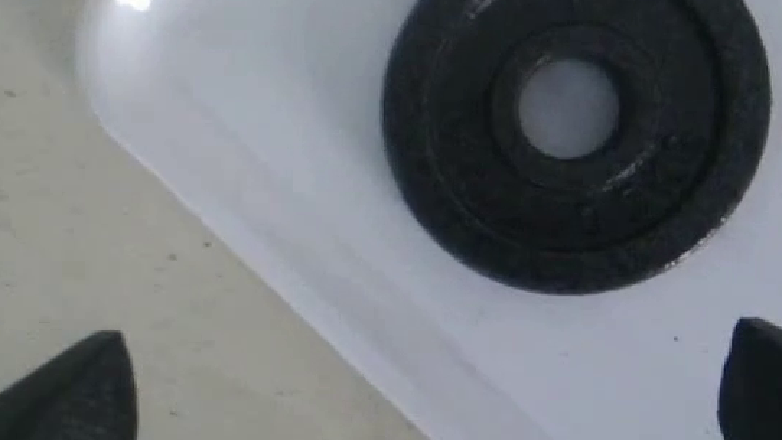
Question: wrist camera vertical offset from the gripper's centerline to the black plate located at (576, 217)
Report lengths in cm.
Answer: Up: 0.6 cm.

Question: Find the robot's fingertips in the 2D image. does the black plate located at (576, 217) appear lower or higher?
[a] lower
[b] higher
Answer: [b] higher

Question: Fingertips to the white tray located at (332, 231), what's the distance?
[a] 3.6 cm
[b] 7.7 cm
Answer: [b] 7.7 cm

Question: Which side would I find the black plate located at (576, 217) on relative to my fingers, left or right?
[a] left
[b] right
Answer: [b] right

